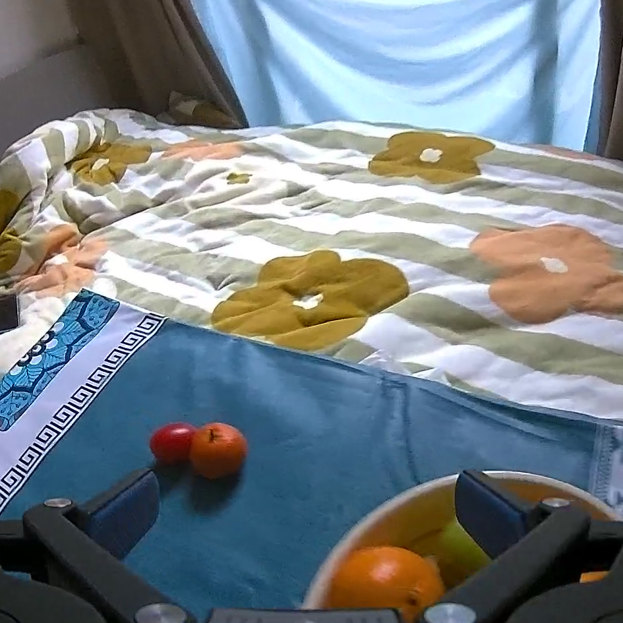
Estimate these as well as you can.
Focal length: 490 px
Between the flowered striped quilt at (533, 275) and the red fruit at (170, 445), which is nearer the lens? The red fruit.
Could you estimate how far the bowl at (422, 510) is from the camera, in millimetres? 266 millimetres.
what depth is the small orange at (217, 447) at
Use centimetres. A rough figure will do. 32 centimetres.
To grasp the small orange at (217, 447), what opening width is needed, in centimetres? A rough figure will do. 4 centimetres.
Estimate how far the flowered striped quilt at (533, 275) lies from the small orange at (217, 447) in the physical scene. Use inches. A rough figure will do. 24 inches.
